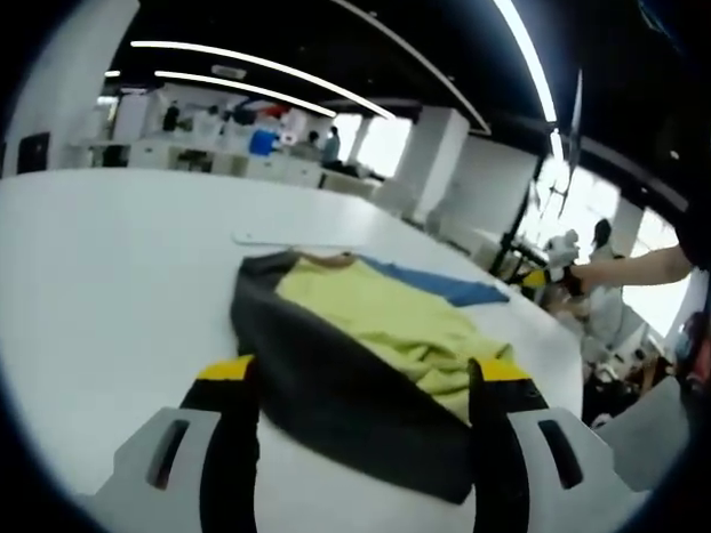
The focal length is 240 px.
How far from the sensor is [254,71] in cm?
395.3

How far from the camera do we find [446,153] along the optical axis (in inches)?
151.13

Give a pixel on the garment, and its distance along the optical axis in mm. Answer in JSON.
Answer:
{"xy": [365, 357], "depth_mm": 203}

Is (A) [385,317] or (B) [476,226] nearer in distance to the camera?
(A) [385,317]

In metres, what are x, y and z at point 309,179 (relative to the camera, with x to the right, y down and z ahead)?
(-0.481, -0.891, 2.360)

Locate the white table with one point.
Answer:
(89, 276)

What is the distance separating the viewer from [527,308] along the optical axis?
1.834 feet

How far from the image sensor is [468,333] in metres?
0.277

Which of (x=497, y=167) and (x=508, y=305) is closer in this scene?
(x=508, y=305)

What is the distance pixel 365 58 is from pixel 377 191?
2553 mm

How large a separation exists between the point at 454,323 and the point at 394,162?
508.6 centimetres

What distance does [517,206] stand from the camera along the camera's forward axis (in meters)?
3.596

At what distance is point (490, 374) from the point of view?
0.086m

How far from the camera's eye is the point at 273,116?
16.541ft

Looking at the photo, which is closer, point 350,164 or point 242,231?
point 242,231

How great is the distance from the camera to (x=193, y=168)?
137.35 inches

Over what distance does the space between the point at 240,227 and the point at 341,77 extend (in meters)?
5.142

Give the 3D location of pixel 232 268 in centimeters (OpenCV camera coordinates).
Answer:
(-17.1, 0.4, 30.7)

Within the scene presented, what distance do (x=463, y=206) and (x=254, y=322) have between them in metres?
4.818
